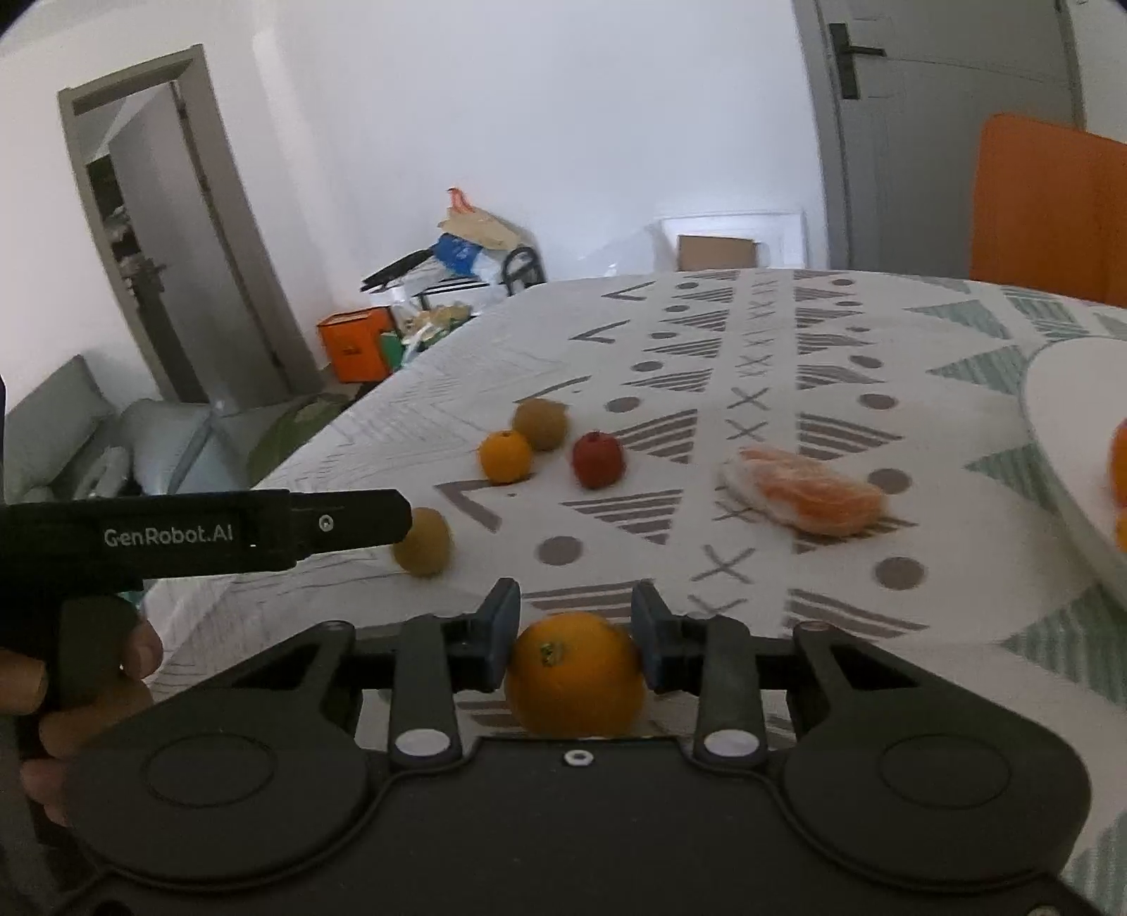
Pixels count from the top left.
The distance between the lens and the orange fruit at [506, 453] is 24 cm.
